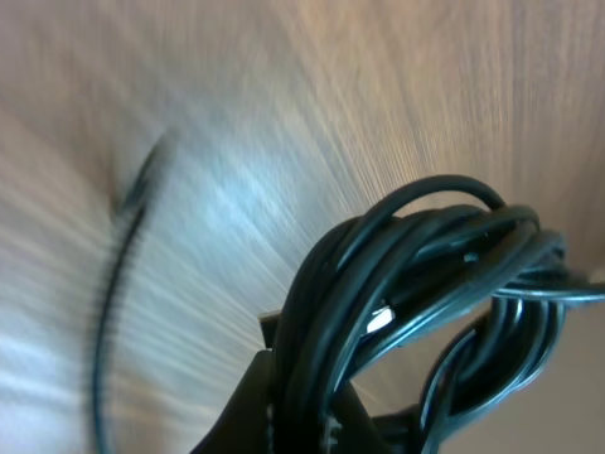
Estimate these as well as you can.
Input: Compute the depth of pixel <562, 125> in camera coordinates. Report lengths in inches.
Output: 16.4
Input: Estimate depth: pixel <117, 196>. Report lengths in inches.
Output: 8.3
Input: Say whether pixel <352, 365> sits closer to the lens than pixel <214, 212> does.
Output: Yes
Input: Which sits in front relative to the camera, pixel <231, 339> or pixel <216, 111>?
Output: pixel <216, 111>
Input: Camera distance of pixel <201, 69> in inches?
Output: 7.7
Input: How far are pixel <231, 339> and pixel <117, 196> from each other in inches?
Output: 6.5
